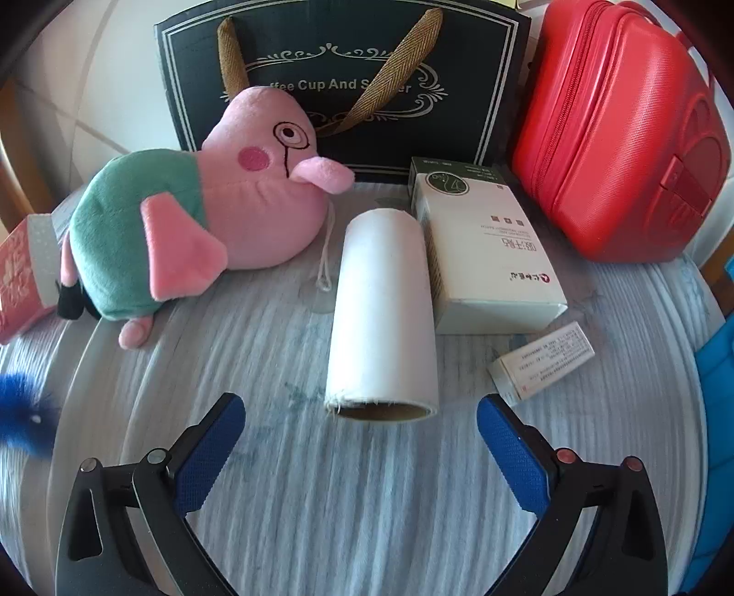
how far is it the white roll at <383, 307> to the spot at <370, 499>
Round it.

About 9 cm

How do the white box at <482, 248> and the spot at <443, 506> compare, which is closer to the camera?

The spot at <443, 506>

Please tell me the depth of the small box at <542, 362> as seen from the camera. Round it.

About 13 cm

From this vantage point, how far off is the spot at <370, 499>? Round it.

About 11 cm

